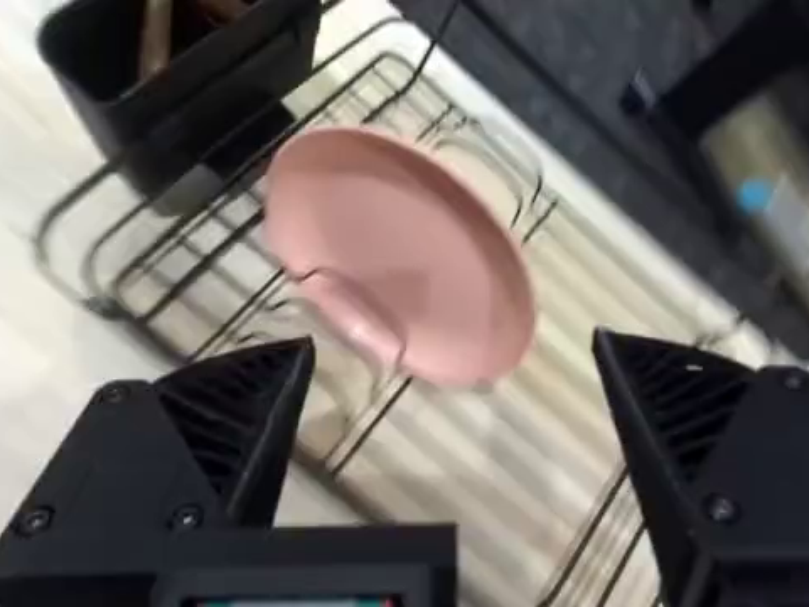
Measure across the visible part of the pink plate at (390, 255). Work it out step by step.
Actual span ≈ 19.0 cm
Opposite edges: (287, 144), (511, 368)
Span in pixels = √((511 − 287)² + (368 − 144)²) = 317 px
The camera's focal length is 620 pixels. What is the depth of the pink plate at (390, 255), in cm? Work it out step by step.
Distance from the camera = focal length × actual span ÷ span in pixels = 620 × 19.0 ÷ 317 = 37.2 cm
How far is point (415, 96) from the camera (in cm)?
48.9
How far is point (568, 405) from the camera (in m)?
0.453
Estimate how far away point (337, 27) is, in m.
0.483
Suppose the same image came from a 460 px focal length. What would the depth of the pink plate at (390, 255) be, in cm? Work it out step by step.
Distance from the camera = focal length × actual span ÷ span in pixels = 460 × 19.0 ÷ 317 = 27.6 cm
